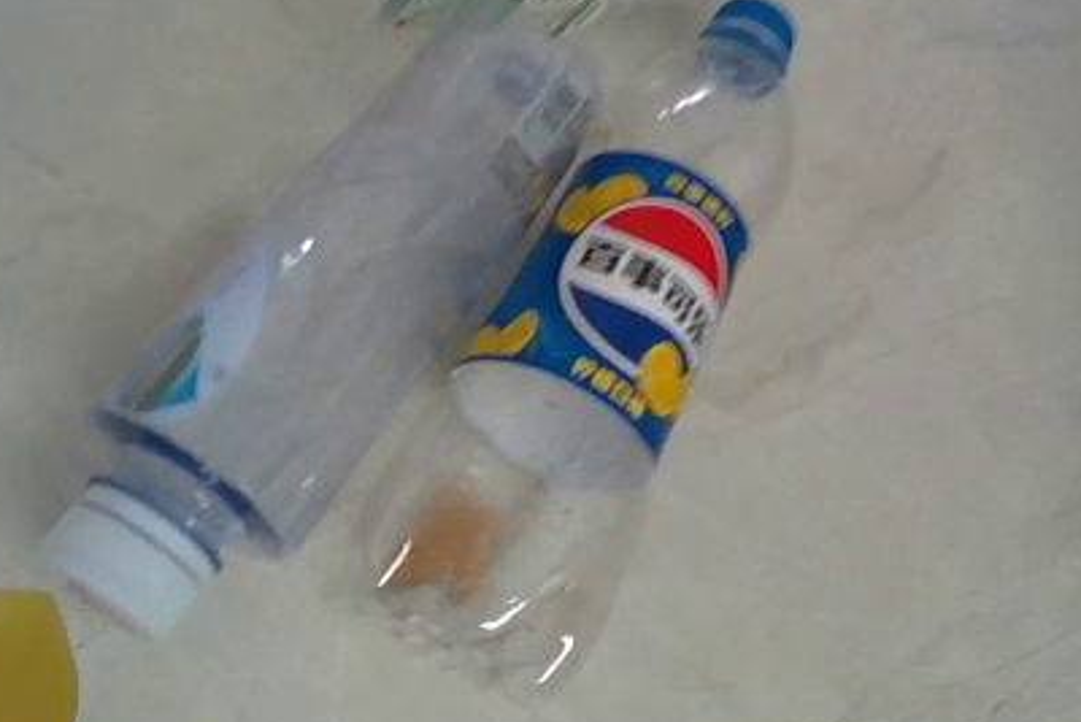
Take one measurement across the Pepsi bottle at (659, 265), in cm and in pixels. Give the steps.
Physical span ≈ 22.0 cm
Endpoints: (439, 640), (793, 39)
Apparent span = √((793 − 439)² + (640 − 39)²) = 698 px
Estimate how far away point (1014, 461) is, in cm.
41.4
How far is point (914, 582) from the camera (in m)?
0.37
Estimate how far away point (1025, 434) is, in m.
0.42
